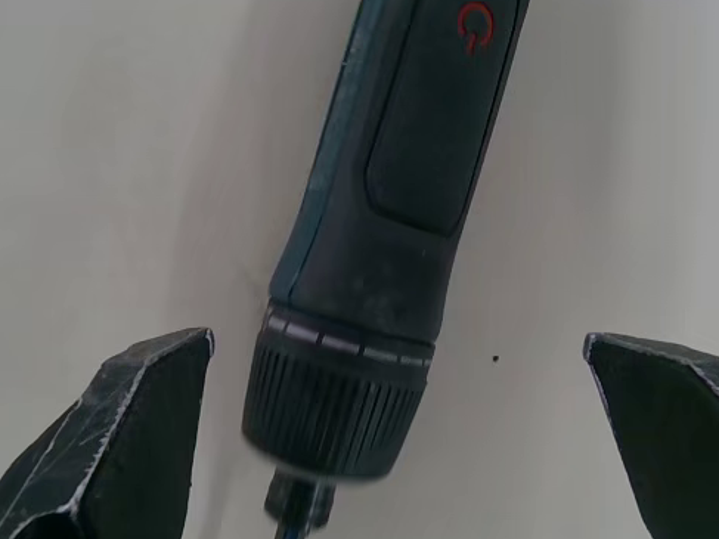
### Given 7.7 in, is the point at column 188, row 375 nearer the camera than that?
yes

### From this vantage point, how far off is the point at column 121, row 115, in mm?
I'd estimate 132 mm.

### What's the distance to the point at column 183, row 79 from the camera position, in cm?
About 13.3 cm from the camera.

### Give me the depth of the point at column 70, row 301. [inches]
Somewhere near 5.2 in.

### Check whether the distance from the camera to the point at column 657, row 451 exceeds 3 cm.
yes

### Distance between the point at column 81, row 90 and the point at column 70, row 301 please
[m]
Approximately 0.048 m.

